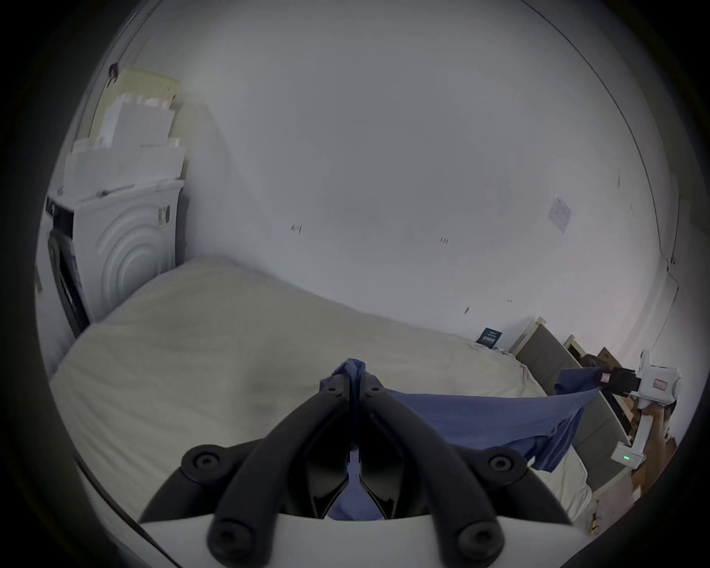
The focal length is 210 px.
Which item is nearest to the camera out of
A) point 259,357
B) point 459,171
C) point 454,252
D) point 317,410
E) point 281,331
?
point 317,410

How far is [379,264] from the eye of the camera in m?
0.963

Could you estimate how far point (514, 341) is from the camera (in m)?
1.210

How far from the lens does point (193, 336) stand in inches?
19.29

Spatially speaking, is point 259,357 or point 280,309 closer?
point 259,357

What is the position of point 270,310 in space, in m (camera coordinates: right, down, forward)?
(-0.326, 0.099, 0.755)

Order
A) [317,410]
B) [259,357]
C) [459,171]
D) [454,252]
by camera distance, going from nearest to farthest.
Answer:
1. [317,410]
2. [259,357]
3. [459,171]
4. [454,252]

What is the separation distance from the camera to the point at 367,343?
2.666 ft

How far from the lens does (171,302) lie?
538mm

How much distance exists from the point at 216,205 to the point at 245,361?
777 mm

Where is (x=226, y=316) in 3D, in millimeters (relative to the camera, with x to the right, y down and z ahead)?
(-438, 108, 624)

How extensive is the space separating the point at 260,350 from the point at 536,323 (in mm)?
1598

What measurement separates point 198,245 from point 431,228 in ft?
3.913

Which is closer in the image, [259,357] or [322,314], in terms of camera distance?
[259,357]

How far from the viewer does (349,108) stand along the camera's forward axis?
66.1 cm

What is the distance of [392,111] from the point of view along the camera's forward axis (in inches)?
26.05

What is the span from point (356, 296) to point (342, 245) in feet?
0.866

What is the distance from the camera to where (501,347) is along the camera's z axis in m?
1.223

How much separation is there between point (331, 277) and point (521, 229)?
1040 millimetres

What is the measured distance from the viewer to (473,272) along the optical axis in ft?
3.214

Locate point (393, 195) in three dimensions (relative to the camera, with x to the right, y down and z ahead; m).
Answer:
(0.159, -0.378, 0.827)

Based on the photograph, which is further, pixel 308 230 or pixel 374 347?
pixel 308 230

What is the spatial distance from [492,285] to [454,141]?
2.536ft
